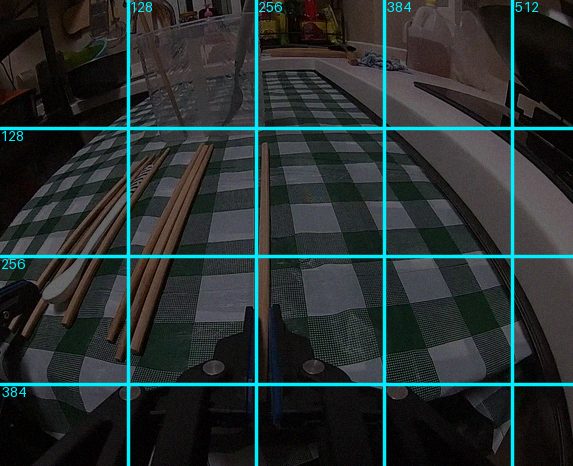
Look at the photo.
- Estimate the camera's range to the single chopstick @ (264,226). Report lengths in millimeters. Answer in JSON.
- {"value_mm": 175}
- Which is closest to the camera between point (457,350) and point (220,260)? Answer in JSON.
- {"value": "point (457,350)"}
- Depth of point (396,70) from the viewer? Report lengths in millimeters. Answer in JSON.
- {"value_mm": 523}
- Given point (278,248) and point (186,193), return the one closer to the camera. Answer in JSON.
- {"value": "point (278,248)"}
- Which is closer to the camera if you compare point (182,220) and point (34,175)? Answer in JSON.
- {"value": "point (182,220)"}
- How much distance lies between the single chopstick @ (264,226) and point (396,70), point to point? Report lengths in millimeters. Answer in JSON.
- {"value_mm": 592}
